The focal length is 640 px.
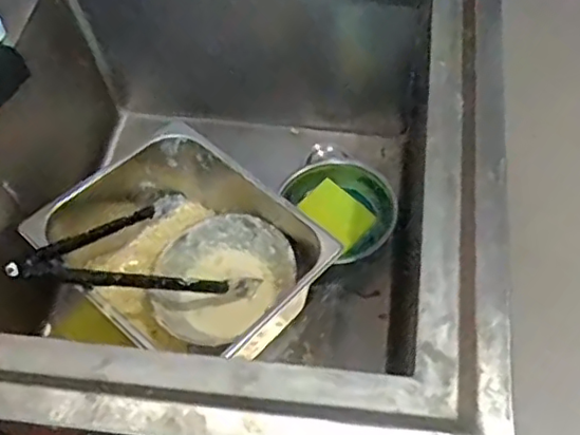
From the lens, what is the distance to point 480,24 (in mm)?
752

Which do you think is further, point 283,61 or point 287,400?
point 283,61

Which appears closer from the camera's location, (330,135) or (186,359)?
(186,359)

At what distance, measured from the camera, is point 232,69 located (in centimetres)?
105.5

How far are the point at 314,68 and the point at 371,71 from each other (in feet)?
0.306

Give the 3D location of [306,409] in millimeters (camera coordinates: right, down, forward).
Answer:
(15, 169, 566)

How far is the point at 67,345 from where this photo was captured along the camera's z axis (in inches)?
23.94

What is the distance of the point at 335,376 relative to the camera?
1.866 ft

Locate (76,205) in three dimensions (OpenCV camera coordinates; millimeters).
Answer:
(-290, -17, 898)

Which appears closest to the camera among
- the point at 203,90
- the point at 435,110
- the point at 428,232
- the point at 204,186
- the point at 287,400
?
the point at 287,400

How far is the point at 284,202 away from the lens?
0.864m

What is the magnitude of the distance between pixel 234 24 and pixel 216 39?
42 millimetres

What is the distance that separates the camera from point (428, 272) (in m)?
0.622

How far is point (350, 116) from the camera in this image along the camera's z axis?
1.083 meters

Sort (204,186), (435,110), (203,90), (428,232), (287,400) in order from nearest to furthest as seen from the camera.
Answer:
(287,400), (428,232), (435,110), (204,186), (203,90)

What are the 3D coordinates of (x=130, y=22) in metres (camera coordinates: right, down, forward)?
(-0.239, -0.294, 0.985)

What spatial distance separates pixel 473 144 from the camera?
25.62 inches

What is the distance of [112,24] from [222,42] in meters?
0.164

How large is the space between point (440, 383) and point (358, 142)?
59.8 cm

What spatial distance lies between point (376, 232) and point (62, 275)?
44.3cm

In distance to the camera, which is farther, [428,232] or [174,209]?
[174,209]

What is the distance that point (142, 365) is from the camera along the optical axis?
0.600 m

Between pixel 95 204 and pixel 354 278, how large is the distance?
38.5 cm
